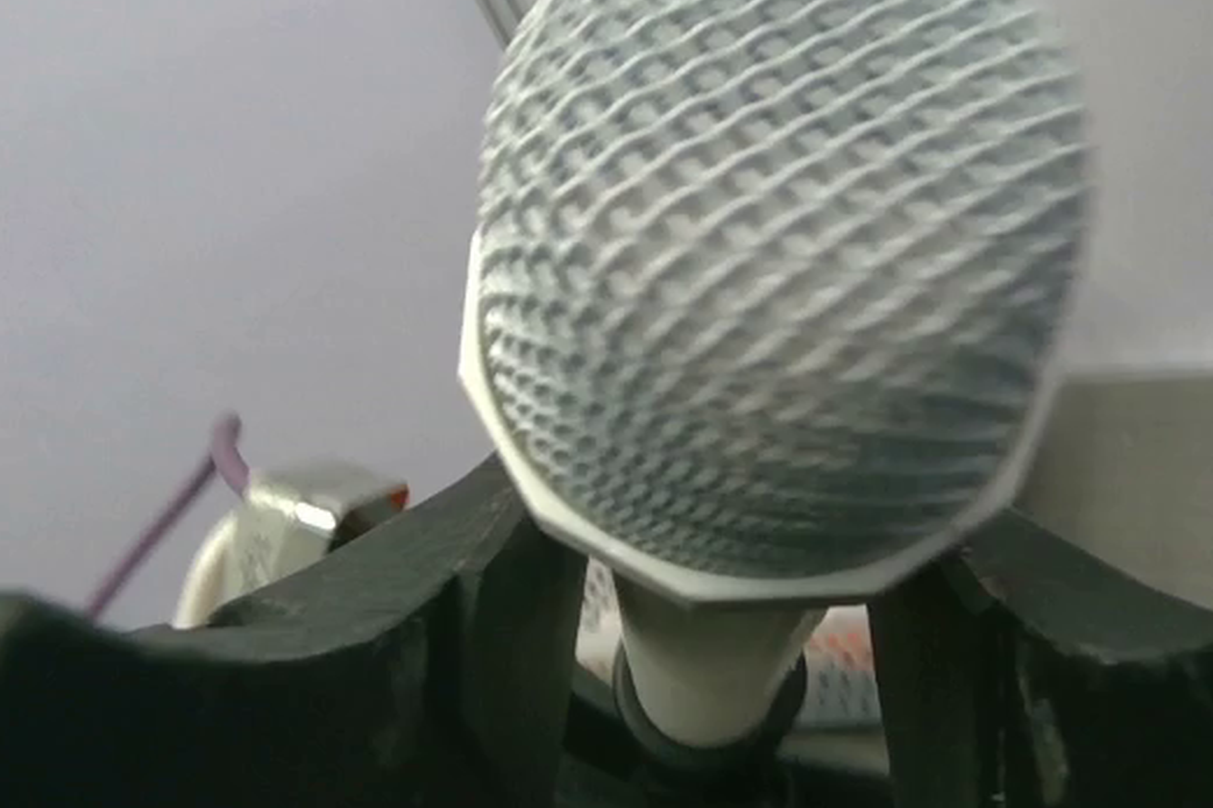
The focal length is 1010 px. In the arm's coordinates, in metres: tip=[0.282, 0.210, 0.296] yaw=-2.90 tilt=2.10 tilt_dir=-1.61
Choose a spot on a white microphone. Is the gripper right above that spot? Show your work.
White microphone: pixel (778, 241)
Where the gripper would land: below the picture
Offset right in the picture ≈ 0.024 m
Offset up in the picture ≈ -0.070 m, ignoring height (the point only appears above the landing spot because of the viewpoint)
Picture right, in the arm's axes = (cos(yaw), sin(yaw)) = (cos(-2.90), sin(-2.90)) = (-0.971, -0.239)
Picture up, in the arm's axes = (-sin(yaw), cos(yaw)) = (0.239, -0.971)
Move = offset right · picture right + offset up · picture up = 0.024 · (-0.971, -0.239) + (-0.070) · (0.239, -0.971) = (-0.040, 0.062) m
Goal = tip + move = (0.282, 0.210) + (-0.040, 0.062) = (0.242, 0.272) m
Distance to move = √((-0.040)² + 0.062²) = 0.074 m
Lined up (within 0.02 m)? 0.074 ≥ 0.02, so no
